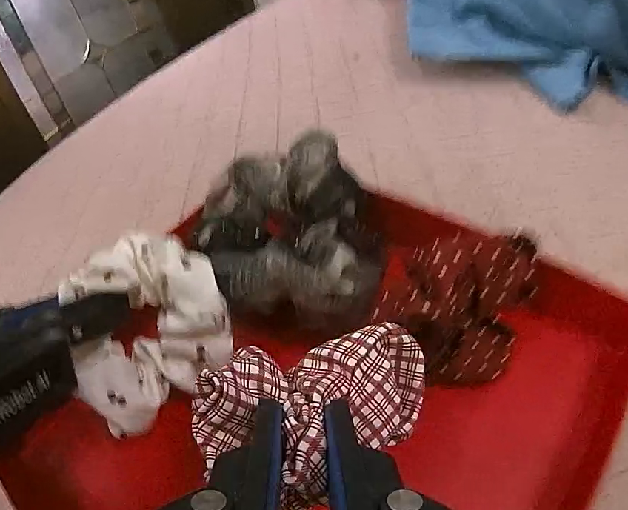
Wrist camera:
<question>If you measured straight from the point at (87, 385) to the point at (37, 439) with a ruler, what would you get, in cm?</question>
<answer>approximately 7.0 cm</answer>
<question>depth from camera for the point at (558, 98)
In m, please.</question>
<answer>approximately 0.331 m</answer>
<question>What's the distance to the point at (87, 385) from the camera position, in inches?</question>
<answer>approximately 6.7 in</answer>
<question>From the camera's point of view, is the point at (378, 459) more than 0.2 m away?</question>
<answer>no</answer>
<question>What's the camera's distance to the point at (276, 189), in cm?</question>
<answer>approximately 22.1 cm</answer>
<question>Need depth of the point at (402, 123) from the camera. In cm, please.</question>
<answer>approximately 34.7 cm</answer>
